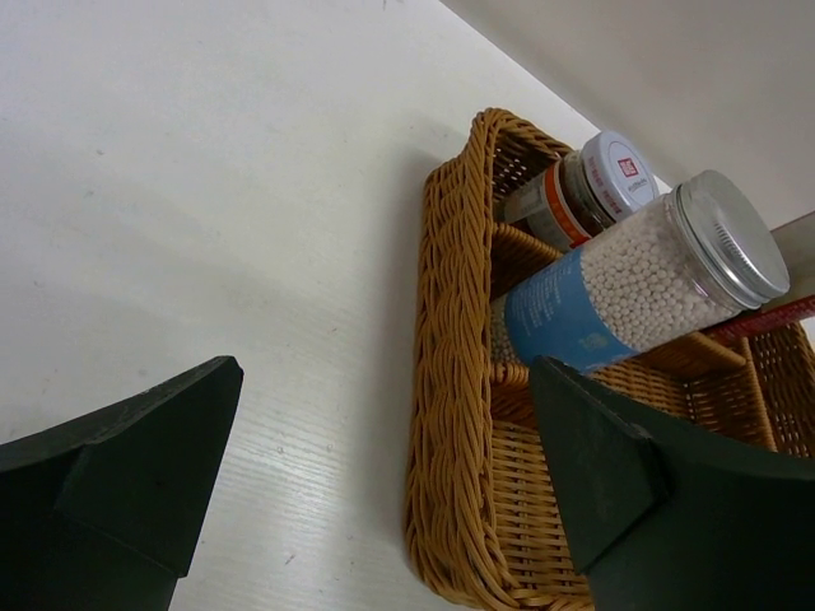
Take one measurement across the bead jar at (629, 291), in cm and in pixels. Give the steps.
Real span ~ 5.4 cm
Edge pixels: (598, 235), (658, 343)
Span in pixels = sqrt((658 - 598)**2 + (343 - 235)**2) = 124 px
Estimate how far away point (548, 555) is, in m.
0.266
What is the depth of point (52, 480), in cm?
7.2
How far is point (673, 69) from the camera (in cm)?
51.0
